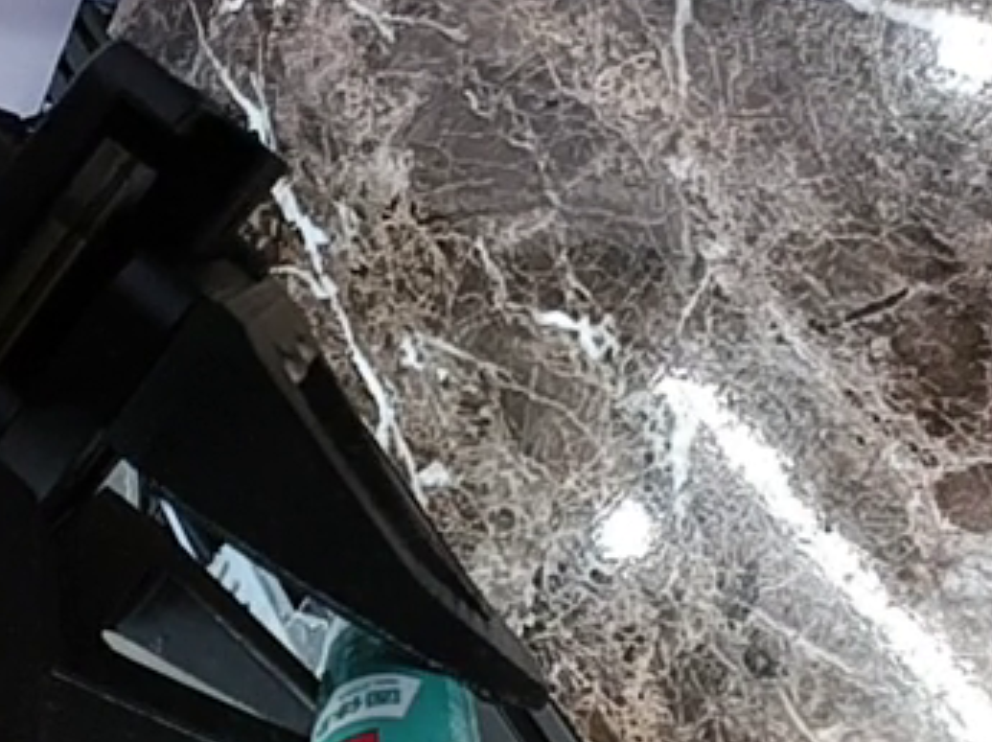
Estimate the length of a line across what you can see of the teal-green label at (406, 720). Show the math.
True span ≈ 2.1 cm
Endpoints: (319, 722), (477, 719)
Span in pixels = √((477 - 319)² + (722 - 719)²) = 158 px
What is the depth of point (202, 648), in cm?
15.8
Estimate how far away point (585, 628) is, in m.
0.27
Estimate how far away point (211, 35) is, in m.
0.44
